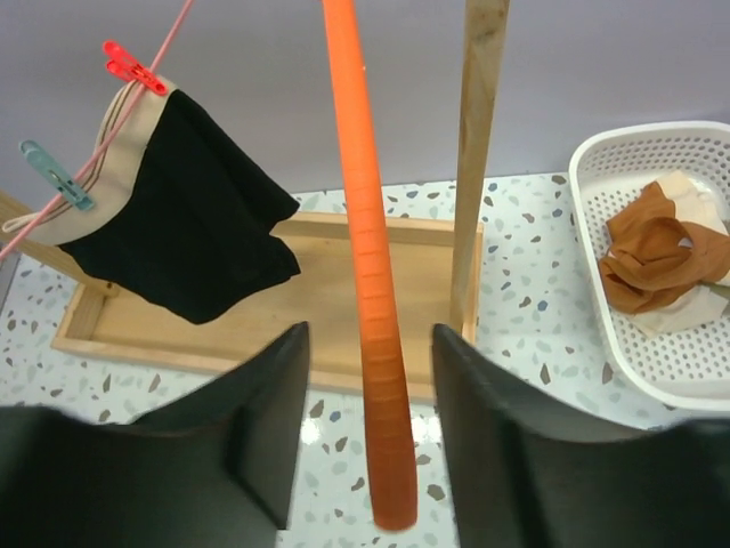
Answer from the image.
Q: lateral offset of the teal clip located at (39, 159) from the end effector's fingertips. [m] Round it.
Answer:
0.22m to the left, more or less.
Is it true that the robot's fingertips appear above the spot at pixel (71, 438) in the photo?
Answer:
Yes.
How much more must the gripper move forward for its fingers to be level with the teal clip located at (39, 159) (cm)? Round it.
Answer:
That'd be 17cm.
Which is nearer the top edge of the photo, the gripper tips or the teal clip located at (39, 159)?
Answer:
The teal clip located at (39, 159) is nearer the top of the photo than the gripper tips.
